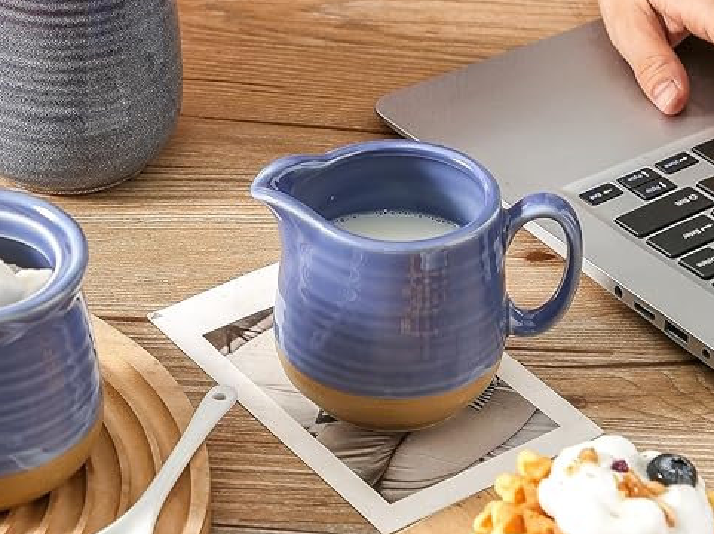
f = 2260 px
- I'd like the distance from the camera to pixel (386, 111). Use mm. Format: JSON
- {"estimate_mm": 1038}
- Judging from the image, how far is the printed photograph at (359, 451) from pixel (291, 291), in mm? Format: JSON
- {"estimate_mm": 67}
- Compute the norm of the vector from pixel (521, 387) to pixel (386, 111). Use mm. Format: JSON
- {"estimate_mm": 209}
- Where along the depth axis is the printed photograph at (359, 451), counting from the camera, in mm? Format: JSON
- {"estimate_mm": 835}
- How much distance separates the camera from pixel (423, 509), in mm? Format: JSON
- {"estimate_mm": 807}
